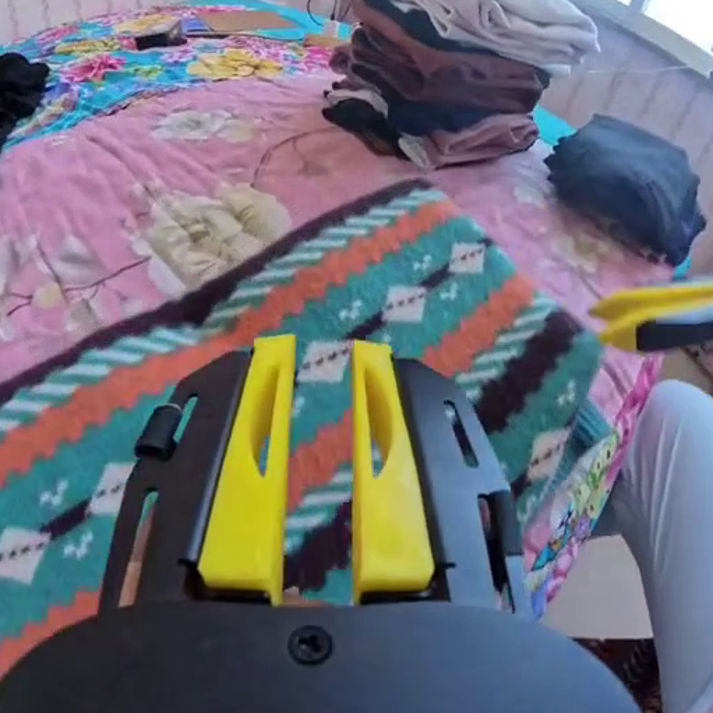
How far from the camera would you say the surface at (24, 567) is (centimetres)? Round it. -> approx. 15 cm
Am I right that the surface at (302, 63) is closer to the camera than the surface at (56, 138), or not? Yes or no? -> no
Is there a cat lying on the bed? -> No, there is no cat on the bed.
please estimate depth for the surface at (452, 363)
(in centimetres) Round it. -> approx. 26 cm
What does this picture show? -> It shows a gripper's view of clothes and cloth laid out and stacked on a bed.
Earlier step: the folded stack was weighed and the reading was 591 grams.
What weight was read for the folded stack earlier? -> The reading was 591 grams.
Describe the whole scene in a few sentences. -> A black gripper with yellow fingers is held over a patterned teal, orange and dark knitted-looking cloth on a bed with a pink floral cover. A stack of folded fabric and a separate dark folded bundle sit further back on the bed. Another yellow-tipped tool and a person's leg in pale trousers are visible at the right.
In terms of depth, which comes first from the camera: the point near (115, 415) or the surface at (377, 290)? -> the point near (115, 415)
